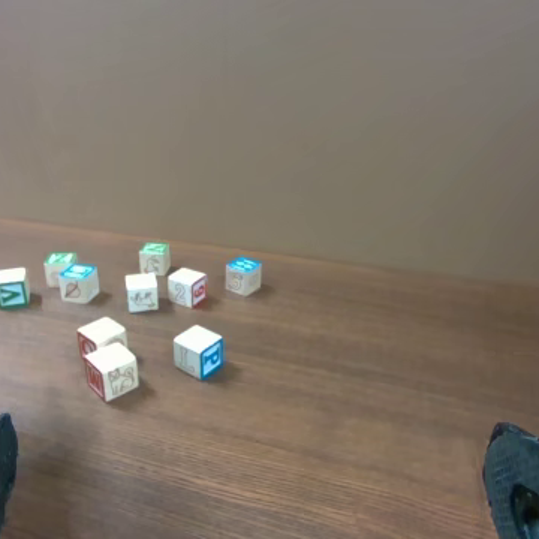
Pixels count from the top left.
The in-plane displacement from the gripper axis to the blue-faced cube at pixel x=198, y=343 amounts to 45 mm left and 151 mm down.
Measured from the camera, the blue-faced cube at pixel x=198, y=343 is 398 mm away.
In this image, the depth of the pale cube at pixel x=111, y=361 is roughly 372 mm.
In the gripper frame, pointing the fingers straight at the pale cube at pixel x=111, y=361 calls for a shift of 109 mm left and 149 mm down.
